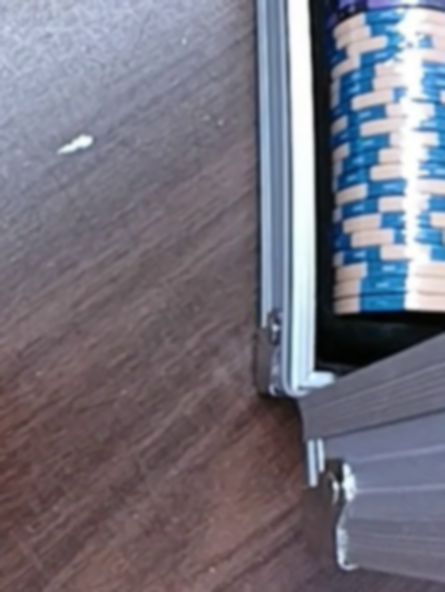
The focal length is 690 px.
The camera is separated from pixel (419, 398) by 8.9 centimetres.
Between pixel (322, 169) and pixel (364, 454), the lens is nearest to pixel (364, 454).
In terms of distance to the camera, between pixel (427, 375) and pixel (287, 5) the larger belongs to pixel (287, 5).
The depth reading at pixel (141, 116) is 17.0 centimetres.
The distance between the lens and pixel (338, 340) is 14.5 centimetres.
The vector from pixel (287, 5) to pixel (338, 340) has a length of 7.6 centimetres.
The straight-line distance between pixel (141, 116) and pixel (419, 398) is 11.0 centimetres.
